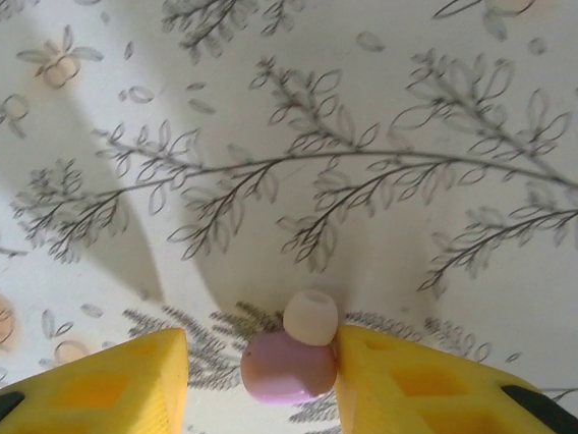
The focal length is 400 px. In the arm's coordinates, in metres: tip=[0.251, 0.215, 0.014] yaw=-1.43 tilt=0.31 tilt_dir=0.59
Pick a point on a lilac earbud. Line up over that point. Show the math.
Lilac earbud: pixel (285, 369)
Going straight down, the gripper lands at: (260, 346)
Offset right in the picture: about 0.006 m
Offset up in the picture: about -0.002 m
Picture right, in the arm's axes = (cos(yaw), sin(yaw)) = (cos(-1.43), sin(-1.43)) = (0.140, -0.990)
Picture up, in the arm's axes = (-sin(yaw), cos(yaw)) = (0.990, 0.140)
Move = offset right * picture right + offset up * picture up = 0.006 * (0.140, -0.990) + (-0.002) * (0.990, 0.140) = (-0.001, -0.006) m
Target = tip + move = (0.251, 0.215) + (-0.001, -0.006) = (0.250, 0.209) m
Length of the move = sqrt((-0.001)^2 + (-0.006)^2) = 0.006 m
Lined up already (within 0.02 m)? 0.006 < 0.02, so yes
